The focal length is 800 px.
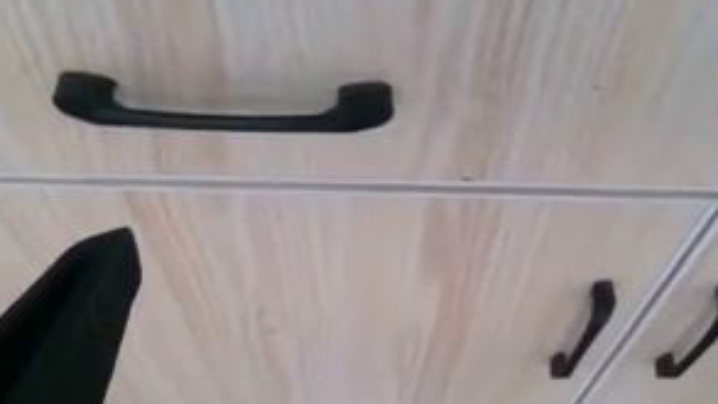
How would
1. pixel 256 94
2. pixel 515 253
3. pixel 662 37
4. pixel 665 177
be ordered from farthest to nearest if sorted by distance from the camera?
pixel 515 253 > pixel 665 177 > pixel 256 94 > pixel 662 37

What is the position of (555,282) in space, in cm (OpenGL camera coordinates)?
(10.9, -4.5, -44.9)

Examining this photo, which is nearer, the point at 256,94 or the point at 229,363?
the point at 256,94

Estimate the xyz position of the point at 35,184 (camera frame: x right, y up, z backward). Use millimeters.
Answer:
(-145, 7, -383)

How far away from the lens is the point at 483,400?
24.02 inches

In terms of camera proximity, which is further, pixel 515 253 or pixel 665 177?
pixel 515 253

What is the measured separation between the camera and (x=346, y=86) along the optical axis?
0.318 m

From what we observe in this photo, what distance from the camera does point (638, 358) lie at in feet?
1.756

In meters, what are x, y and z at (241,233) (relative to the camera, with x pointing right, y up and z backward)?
(-0.058, -0.017, -0.413)

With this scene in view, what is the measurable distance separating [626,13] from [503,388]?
36.5 cm

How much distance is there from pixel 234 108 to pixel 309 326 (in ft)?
0.683

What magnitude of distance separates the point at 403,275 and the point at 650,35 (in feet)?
0.650

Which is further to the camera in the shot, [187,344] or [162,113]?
[187,344]

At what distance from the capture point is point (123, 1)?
0.946 ft

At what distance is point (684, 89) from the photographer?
1.027 ft

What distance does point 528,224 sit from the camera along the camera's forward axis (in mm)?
398

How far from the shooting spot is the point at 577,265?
0.431 m

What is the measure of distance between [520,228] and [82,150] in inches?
8.01

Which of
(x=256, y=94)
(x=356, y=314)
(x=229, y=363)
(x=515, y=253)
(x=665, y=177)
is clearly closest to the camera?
(x=256, y=94)

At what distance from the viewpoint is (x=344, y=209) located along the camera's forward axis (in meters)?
0.392

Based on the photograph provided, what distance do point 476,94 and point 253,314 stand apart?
9.11 inches

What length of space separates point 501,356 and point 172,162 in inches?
10.73

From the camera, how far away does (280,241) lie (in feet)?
1.376
